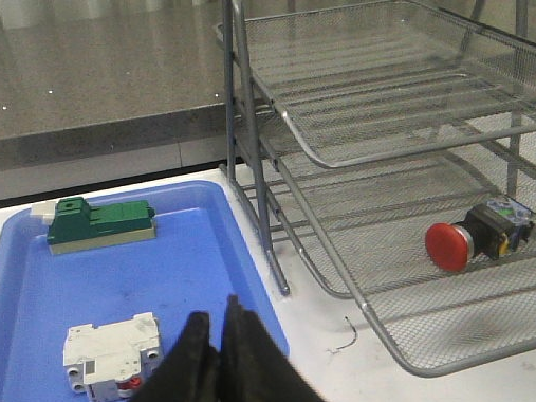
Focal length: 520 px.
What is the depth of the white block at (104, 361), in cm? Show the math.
Actual size ≈ 7.6 cm
Edges: (65, 369), (162, 350)
Apparent size = sqrt((162 - 65)^2 + (369 - 350)^2) = 99 px
Distance = focal length * actual size / apparent size = 520 * 7.6 / 99 = 39.9 cm
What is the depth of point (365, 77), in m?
0.56
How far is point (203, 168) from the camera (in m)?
0.75
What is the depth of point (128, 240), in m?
0.60
